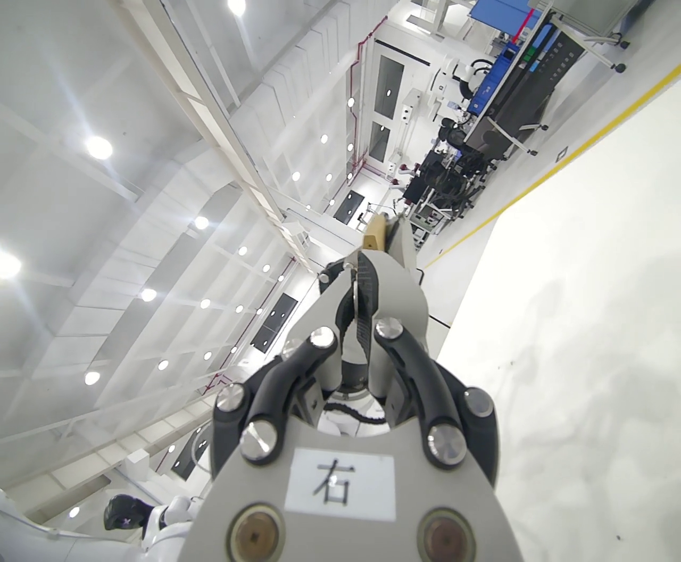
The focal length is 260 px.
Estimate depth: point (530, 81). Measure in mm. Maybe 2253 millimeters.
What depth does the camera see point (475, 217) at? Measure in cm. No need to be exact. 373 centimeters.
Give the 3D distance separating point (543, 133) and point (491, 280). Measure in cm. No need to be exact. approx 336 centimeters
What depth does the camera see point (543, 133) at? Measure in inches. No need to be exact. 109 inches from the camera.
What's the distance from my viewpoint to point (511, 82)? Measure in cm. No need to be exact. That's 240 centimeters.
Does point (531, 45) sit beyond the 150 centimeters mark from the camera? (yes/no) yes
